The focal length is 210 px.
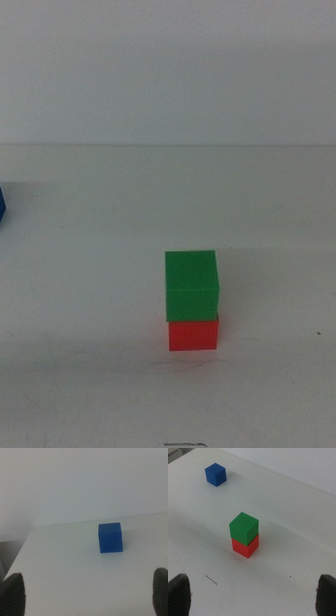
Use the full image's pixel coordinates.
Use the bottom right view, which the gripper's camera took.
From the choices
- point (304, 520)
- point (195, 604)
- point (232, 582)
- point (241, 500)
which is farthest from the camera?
point (241, 500)

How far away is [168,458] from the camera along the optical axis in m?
0.953

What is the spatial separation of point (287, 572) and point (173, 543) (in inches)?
12.32

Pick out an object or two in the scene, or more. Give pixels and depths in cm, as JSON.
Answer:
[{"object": "blue cube", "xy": [215, 474], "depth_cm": 70.1}]

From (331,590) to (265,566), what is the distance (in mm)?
433

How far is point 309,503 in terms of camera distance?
2.275 feet

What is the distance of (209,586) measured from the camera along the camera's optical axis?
1.613 ft

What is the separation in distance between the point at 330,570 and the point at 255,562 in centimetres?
18.4

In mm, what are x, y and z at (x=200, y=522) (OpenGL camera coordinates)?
(-156, 29, -624)

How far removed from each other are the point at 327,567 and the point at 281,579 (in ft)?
0.398

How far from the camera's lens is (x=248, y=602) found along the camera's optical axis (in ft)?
1.540

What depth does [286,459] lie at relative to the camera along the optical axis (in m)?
0.734

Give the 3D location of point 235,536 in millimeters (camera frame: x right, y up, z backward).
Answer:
(-40, -12, -508)

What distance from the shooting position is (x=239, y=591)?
486 millimetres

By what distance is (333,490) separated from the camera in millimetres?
700

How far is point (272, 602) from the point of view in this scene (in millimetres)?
471

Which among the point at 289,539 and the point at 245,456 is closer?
the point at 289,539

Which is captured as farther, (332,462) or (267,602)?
(332,462)
